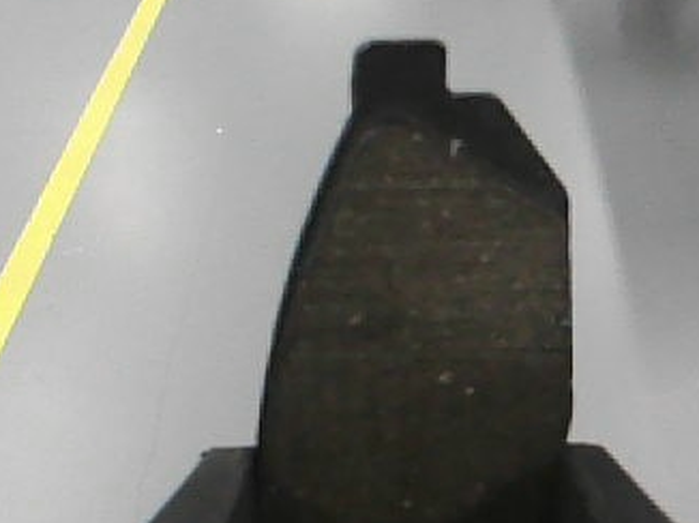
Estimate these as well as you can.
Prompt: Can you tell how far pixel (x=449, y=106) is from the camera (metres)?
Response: ~0.13 metres

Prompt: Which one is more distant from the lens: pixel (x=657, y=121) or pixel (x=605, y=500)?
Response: pixel (x=657, y=121)

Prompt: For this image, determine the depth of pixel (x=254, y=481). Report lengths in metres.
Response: ~0.12 metres

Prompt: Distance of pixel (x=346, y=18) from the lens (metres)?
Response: ~2.56 metres

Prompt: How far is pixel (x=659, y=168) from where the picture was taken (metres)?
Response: ~2.07 metres

